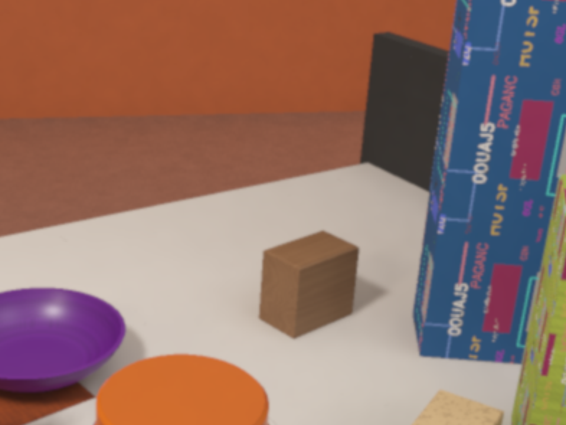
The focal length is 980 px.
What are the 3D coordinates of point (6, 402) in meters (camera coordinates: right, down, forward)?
(-0.165, 0.113, 0.573)

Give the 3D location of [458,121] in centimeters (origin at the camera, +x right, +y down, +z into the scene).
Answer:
(10.5, -5.4, 59.3)

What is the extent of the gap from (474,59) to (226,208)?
1.136ft

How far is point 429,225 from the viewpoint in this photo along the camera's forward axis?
658 mm

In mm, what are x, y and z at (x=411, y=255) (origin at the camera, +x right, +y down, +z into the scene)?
(105, 36, 805)

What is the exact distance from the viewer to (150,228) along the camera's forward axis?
821mm

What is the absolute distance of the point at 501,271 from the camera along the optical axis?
2.067ft

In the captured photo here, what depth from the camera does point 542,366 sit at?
48.3 cm

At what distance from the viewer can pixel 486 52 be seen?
576 mm

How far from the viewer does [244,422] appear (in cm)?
38.5

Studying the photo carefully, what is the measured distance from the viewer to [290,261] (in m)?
0.652

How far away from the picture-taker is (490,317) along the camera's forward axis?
64.3 cm

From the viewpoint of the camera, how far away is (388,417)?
58.9cm
